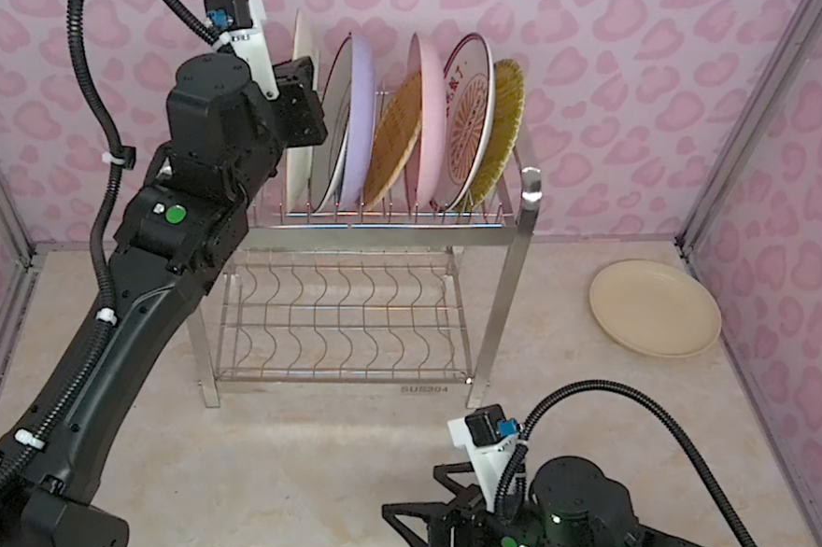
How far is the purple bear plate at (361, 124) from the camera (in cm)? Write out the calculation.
Edges: (355, 209), (367, 40)
True size ≈ 17.3 cm
Size in the image = √((367 − 355)² + (209 − 40)²) = 169 px
Focal length ≈ 700 px
Distance = focal length × true size / size in the image = 700 × 17.3 / 169 = 71.7 cm
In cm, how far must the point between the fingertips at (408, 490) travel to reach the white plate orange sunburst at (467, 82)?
47.2
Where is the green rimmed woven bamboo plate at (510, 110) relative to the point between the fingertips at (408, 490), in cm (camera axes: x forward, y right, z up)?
-0.8, 10.5, 39.7
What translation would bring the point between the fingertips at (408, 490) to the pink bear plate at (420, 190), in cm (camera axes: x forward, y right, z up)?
0.9, 1.4, 31.7
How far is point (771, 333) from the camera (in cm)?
107.2
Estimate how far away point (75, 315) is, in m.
1.143
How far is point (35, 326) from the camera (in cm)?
112.8
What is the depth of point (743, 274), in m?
1.140
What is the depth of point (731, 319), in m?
1.168
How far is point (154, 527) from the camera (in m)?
0.918
